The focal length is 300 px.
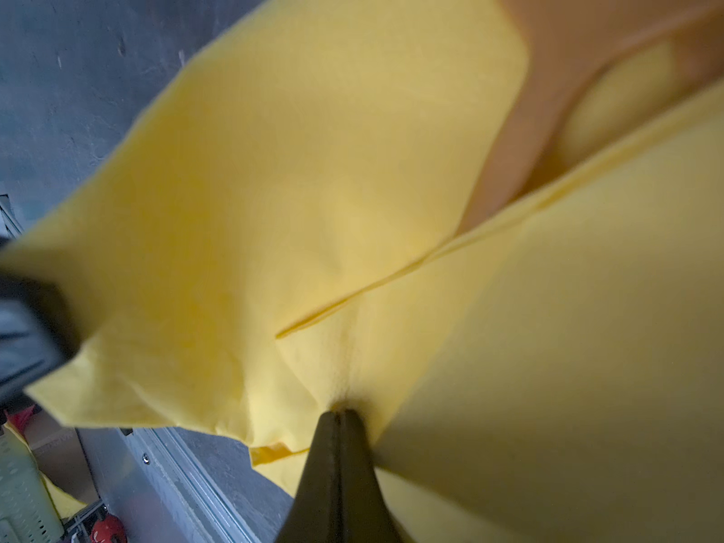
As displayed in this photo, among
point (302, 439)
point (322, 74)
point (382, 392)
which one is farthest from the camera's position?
point (302, 439)

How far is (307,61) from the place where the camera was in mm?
55

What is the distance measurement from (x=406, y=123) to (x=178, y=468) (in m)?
0.278

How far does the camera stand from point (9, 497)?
434mm

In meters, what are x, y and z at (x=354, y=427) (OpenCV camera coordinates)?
(-0.003, 0.040, 0.085)

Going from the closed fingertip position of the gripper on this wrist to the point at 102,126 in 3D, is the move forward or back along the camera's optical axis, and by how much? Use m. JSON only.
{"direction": "forward", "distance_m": 0.045}

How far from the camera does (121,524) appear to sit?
486mm

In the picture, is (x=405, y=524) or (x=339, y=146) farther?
(x=405, y=524)

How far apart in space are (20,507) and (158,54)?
72.3 cm

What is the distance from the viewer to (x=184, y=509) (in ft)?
0.774

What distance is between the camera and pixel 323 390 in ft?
0.307

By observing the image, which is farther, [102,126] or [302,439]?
[102,126]

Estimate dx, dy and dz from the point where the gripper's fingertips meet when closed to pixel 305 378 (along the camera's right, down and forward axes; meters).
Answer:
(-0.010, -0.015, 0.001)

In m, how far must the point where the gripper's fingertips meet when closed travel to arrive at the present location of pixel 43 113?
0.273

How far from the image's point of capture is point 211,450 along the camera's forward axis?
175 millimetres

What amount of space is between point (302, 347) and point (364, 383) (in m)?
0.021

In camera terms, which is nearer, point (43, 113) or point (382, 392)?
point (382, 392)

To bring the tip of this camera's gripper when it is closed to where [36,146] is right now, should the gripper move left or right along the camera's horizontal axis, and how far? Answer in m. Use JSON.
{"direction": "left", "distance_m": 0.248}

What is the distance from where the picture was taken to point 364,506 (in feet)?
0.206

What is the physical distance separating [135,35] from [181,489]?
0.278m

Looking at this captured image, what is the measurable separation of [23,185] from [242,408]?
364 mm

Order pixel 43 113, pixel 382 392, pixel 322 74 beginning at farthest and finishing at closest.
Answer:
pixel 43 113 → pixel 382 392 → pixel 322 74

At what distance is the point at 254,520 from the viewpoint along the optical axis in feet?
0.546

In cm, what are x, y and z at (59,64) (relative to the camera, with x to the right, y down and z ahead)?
(-16.7, -10.7, 15.1)

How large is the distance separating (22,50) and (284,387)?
0.275 metres

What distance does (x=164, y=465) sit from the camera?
0.241 m

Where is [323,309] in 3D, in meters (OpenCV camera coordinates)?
(-0.011, 0.010, 0.084)
